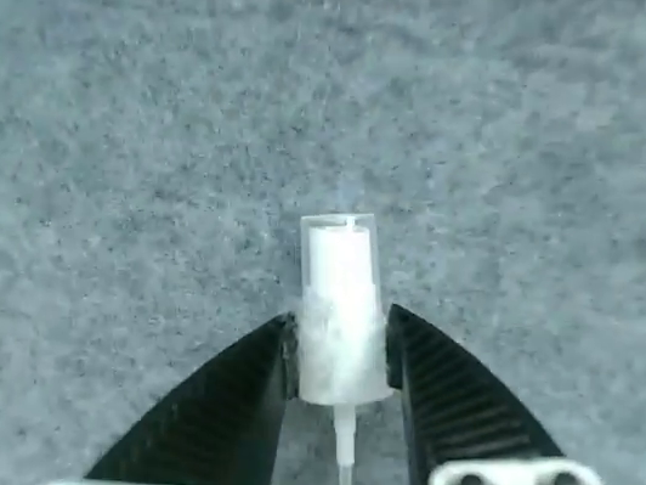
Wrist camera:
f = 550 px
In this picture, how far from the camera is the point at (340,195)? Give it in inches. -> 5.1
In this picture, how far from the camera is the point at (173,103)? Give it in inches. -> 5.3
In this picture, how far from the camera is the point at (639,306)? Give it in inches. -> 4.7
In this picture, how far from the camera is the point at (500,83)? Give it in inches. -> 4.6
In this picture, how far from the camera is the point at (51,464)? Give it in inches. -> 6.6
